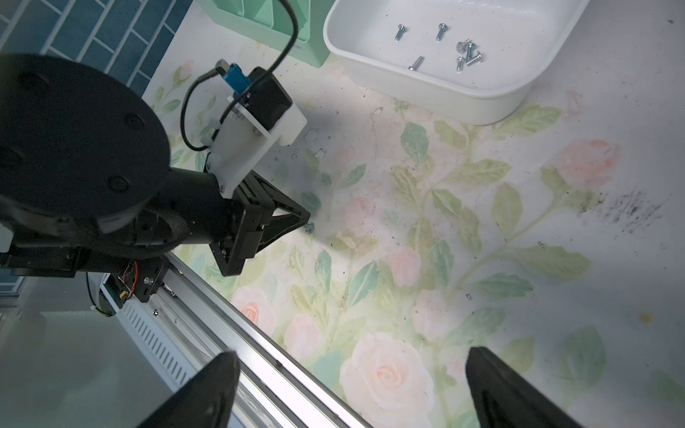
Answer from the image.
The forward offset of the screw seen at column 469, row 45 from the gripper's fingertips along the tool axis is 28.1 centimeters.
Lining the jaws up with the screw seen at column 469, row 45 requires a translation of 14.6 centimeters to the right and 13.4 centimeters up.
